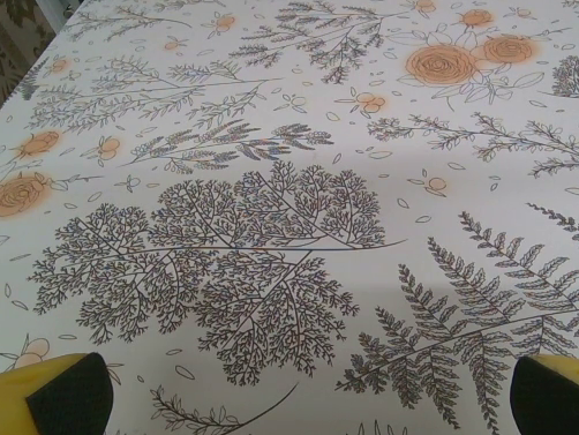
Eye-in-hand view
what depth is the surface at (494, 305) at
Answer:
16.2 cm
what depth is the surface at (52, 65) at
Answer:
31.8 cm
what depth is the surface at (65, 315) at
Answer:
19.0 cm
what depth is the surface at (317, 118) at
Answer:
24.1 cm
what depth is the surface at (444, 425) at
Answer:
14.1 cm
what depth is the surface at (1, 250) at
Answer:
21.8 cm
